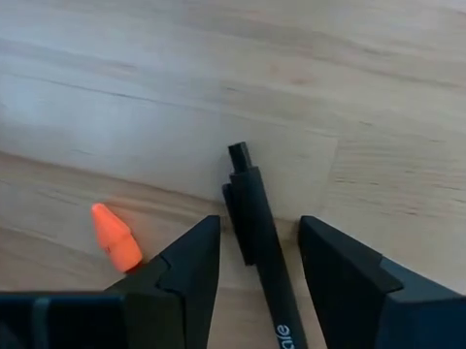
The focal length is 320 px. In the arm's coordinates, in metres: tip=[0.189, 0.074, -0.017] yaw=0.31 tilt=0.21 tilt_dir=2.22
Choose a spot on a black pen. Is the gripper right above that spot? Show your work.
Black pen: at (254, 233)
Going straight down, the gripper lands at: (266, 232)
Error right in the picture ~ -0.005 m
Error up in the picture ~ 0.002 m
Picture right, in the arm's axes = (cos(yaw), sin(yaw)) = (cos(0.31), sin(0.31)) = (0.952, 0.305)
Picture up, in the arm's axes = (-sin(yaw), cos(yaw)) = (-0.305, 0.952)
Move = error right * picture right + error up * picture up = -0.005 * (0.952, 0.305) + 0.002 * (-0.305, 0.952) = (-0.005, 0.000) m
Target = tip + move = (0.189, 0.074) + (-0.005, 0.000) = (0.184, 0.074) m
Distance to move = sqrt((-0.005)**2 + 0.000**2) = 0.005 m
Lined up (within 0.02 m)? 0.005 < 0.02, so yes
